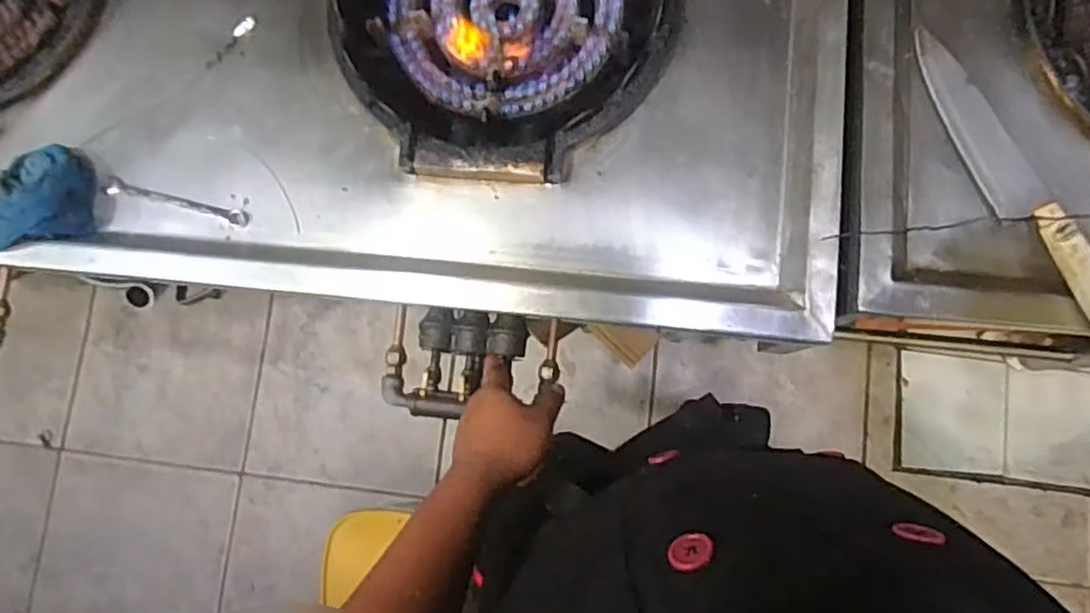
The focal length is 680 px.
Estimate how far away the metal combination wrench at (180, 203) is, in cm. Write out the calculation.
Edge pixels: (105, 183), (250, 219)
True size across the view ≈ 14.6 cm
Apparent size = √((250 − 105)² + (219 − 183)²) = 149 px
Distance = focal length × true size / apparent size = 680 × 14.6 / 149 = 66.6 cm
